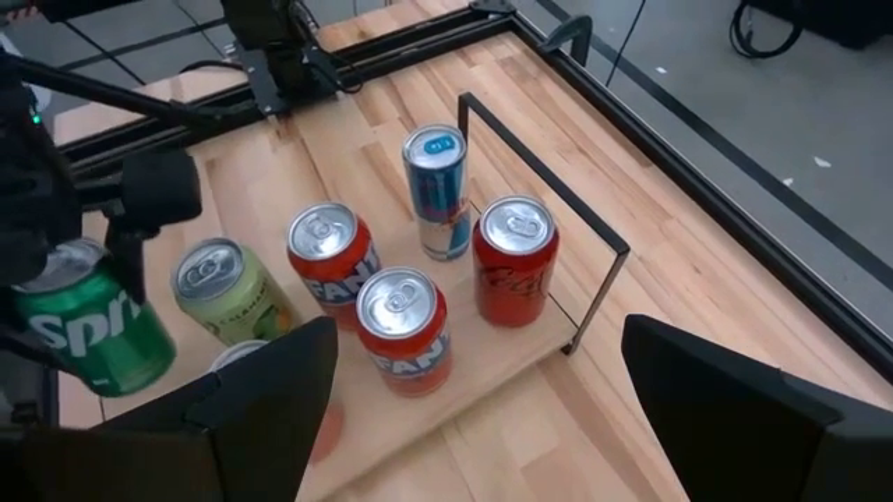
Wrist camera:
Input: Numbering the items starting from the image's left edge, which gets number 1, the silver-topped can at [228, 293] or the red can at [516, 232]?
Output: the silver-topped can
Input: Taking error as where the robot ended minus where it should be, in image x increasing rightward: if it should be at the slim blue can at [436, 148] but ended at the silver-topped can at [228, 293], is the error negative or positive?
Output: negative
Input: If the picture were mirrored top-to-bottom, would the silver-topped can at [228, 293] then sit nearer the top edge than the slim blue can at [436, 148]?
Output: yes
